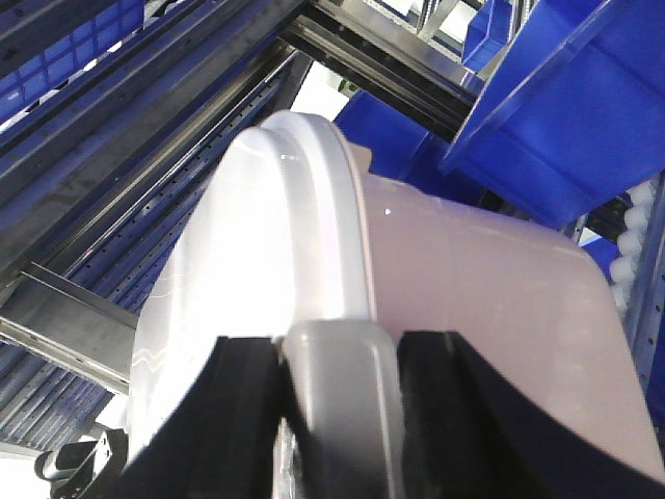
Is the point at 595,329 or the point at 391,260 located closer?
the point at 391,260

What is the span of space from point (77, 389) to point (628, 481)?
145.3 centimetres

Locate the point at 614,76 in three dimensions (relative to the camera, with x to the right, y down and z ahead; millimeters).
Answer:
(238, -131, 437)

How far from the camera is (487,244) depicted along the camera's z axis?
16.4 centimetres

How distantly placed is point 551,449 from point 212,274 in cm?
13.1

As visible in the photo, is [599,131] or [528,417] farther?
[599,131]

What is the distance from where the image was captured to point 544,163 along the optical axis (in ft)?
1.778

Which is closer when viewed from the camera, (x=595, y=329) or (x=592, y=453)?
(x=592, y=453)

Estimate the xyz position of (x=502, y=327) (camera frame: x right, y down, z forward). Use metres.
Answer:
(0.050, 0.029, 0.153)

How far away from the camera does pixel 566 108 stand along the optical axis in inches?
18.94

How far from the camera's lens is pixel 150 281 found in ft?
3.699

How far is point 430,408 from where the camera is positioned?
8.5cm

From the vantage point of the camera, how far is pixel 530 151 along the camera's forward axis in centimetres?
53.8

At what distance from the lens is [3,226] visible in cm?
43.7

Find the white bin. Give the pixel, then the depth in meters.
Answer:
(488, 312), 0.153 meters

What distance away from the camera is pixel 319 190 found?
120 mm

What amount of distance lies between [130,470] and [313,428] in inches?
1.28

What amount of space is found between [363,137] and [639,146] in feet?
1.713
